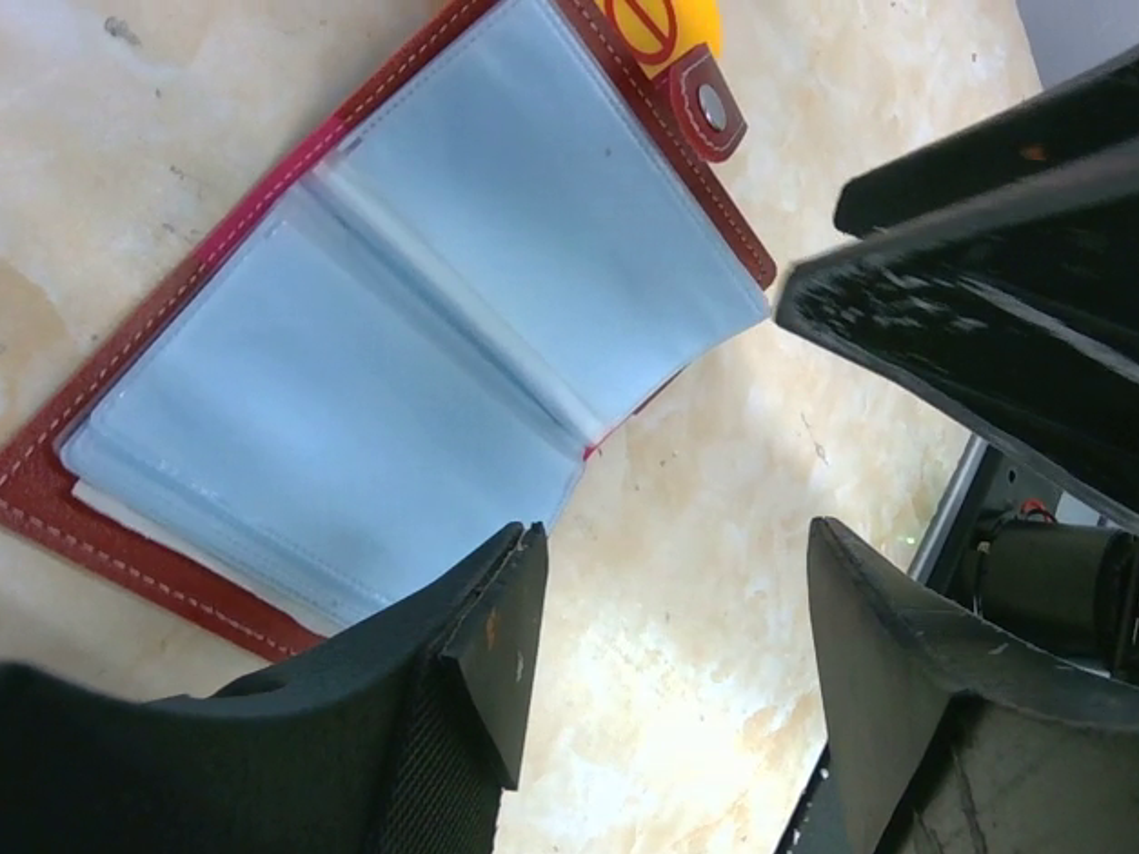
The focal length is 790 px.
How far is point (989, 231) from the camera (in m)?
0.13
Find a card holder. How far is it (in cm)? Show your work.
Location: (515, 99)
Endpoints: (151, 598), (685, 79)
Span in the image = √((685 − 151)² + (598 − 79)²) = 745 px
Real span ≈ 14.6 cm
Distance from the camera = focal length × real span / span in the image = 790 × 14.6 / 745 = 15.5 cm
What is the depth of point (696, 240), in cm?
19.1
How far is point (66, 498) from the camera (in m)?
0.14
